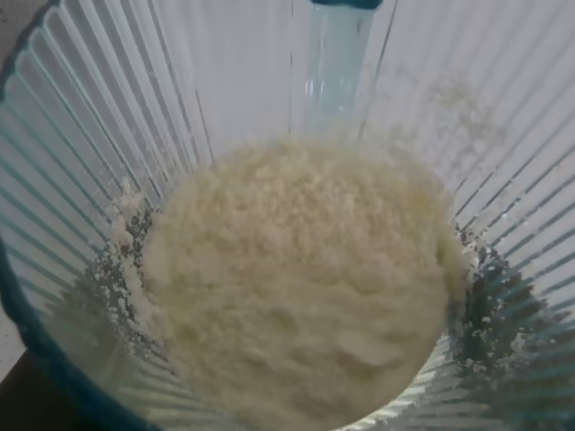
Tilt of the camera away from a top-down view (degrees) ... 85
